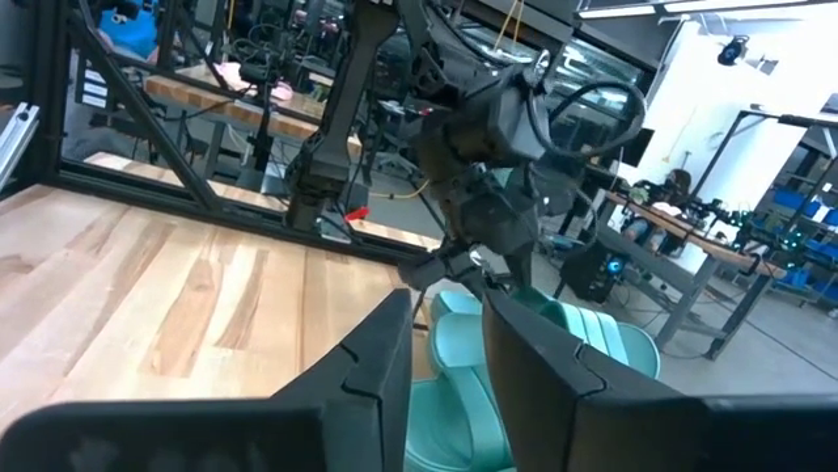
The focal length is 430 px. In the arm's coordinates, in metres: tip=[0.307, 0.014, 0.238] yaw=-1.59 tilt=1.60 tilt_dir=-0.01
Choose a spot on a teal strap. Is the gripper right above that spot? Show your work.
Teal strap: at (481, 417)
Spot straight below the gripper: below the image
Gap right in the image ~ 0.093 m
Gap up in the image ~ 0.157 m
Image right, in the arm's axes = (cos(yaw), sin(yaw)) = (cos(-1.59), sin(-1.59)) = (-0.019, -1.000)
Image up, in the arm's axes = (-sin(yaw), cos(yaw)) = (1.000, -0.019)
Move = gap right * image right + gap up * image up = 0.093 * (-0.019, -1.000) + 0.157 * (1.000, -0.019) = (0.155, -0.096) m
New position = tip + move = (0.307, 0.014) + (0.155, -0.096) = (0.462, -0.082) m
Distance to move = sqrt(0.155**2 + (-0.096)**2) = 0.182 m
Lined up (within 0.02 m)? 0.182 >= 0.02, so no
